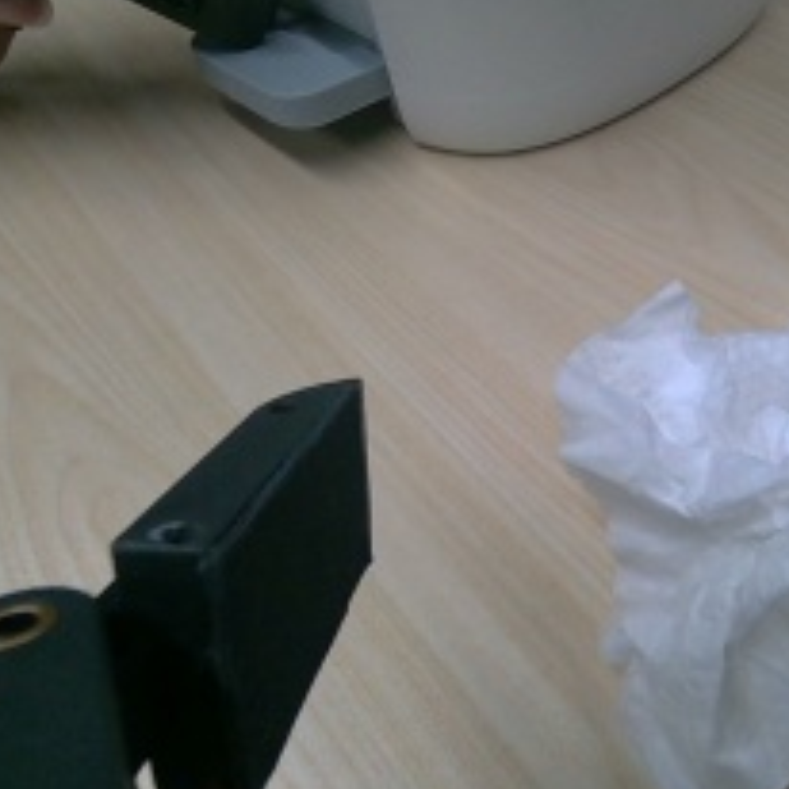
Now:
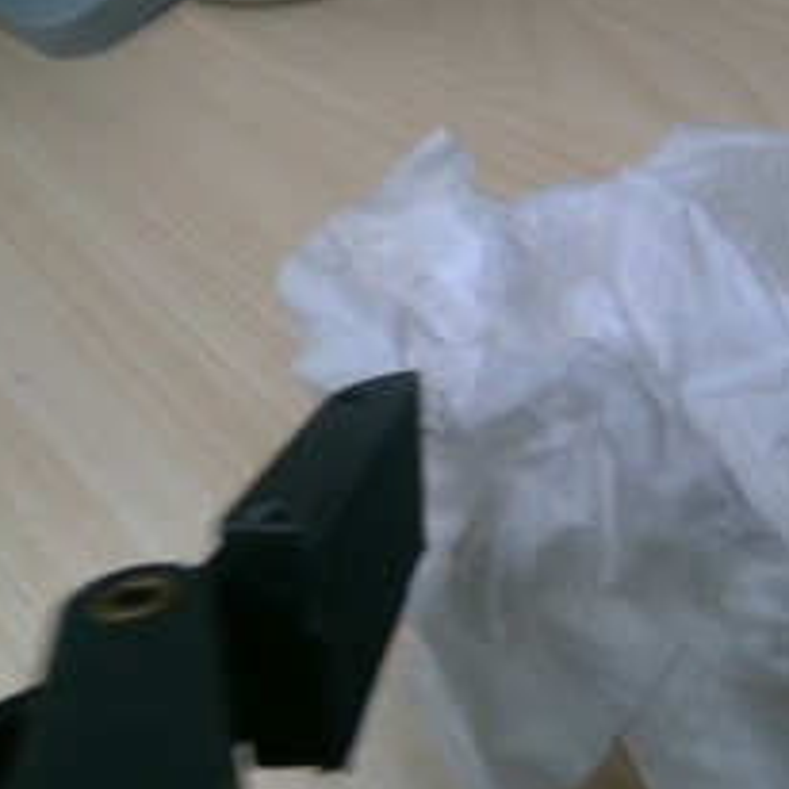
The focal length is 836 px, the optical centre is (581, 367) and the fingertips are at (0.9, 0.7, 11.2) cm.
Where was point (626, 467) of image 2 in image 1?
out of view
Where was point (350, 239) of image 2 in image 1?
[598, 357]
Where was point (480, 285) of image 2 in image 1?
[702, 402]
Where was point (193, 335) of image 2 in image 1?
[421, 417]
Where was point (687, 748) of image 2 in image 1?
out of view
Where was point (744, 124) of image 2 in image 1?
out of view
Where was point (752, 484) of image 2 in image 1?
out of view
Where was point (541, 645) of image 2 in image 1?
[752, 682]
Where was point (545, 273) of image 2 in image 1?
[738, 399]
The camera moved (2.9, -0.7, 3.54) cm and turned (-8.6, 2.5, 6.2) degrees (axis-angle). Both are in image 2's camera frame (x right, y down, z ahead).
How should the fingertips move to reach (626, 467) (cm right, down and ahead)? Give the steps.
Same point in image 1: out of view, so can't triangulate
Depth ≈ 8.3 cm
Right of the camera = (x - centre x) × depth / focal length = (626 - 581) × 8.3 / 836 = 0.4 cm
Down from the camera = (y - centre y) × depth / focal length = (467 - 367) × 8.3 / 836 = 1.0 cm
Offset = (right, down, depth) - fingertips = (0.4, 1.0, 8.3) - (0.9, 0.7, 11.2) = (-0.5, 0.3, -2.9) cm
Would closing now pinch that exact spot? maybe
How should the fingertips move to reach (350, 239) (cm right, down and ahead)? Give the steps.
Same point in image 1: (598, 357)
Lens distortion: small
Without the rotation = (598, 357) rotated by (8.6, -2.5, -6.2) degrees = (553, 231)
Parallax in x = 553 - 350 = 203 px
Pixels from centre = 553 - 581 = -28 px
Depth = (focal length × move right - pixels from centre × move ahead) / parallax = (836 × 2.9 - (-28) × 3.54) / 203 = (2424.4 - (-99.12)) / 203 = 2523.52 / 203 = 12.4 cm
Right of the camera = (x - centre x) × depth / focal length = (350 - 581) × 12.4 / 836 = -3.4 cm
Down from the camera = (y - centre y) × depth / focal length = (239 - 367) × 12.4 / 836 = -1.9 cm
Offset = (right, down, depth) - fingertips = (-3.4, -1.9, 12.4) - (0.9, 0.7, 11.2) = (-4.3, -2.6, 1.2) cm
Would closing now pinch that exact spot? no
